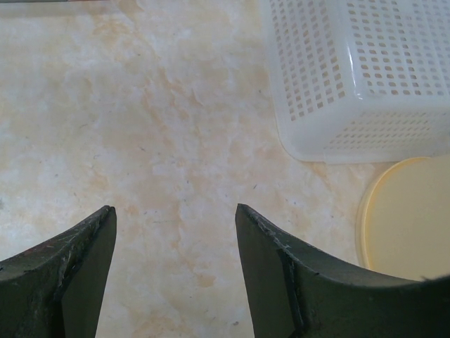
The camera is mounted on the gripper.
[INFO] gripper lateral delta to the basket at column 375, row 63: Right 21.0 centimetres.
[INFO] camera-to-basket at column 375, row 63 distance: 32.3 centimetres.
